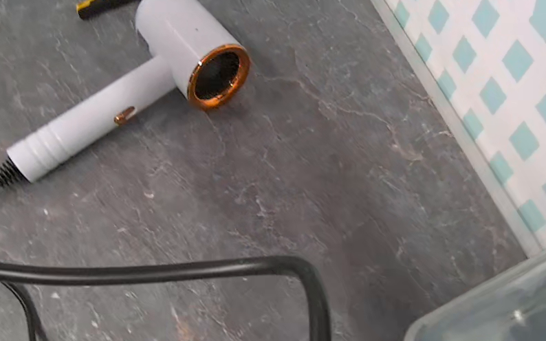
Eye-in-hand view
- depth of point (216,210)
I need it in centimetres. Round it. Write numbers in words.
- Forty-five centimetres.
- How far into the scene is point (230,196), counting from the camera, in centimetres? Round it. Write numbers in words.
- Forty-six centimetres.
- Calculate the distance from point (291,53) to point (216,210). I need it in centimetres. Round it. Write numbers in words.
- Twenty-one centimetres.
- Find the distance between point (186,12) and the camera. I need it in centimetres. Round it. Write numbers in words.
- Forty-eight centimetres.
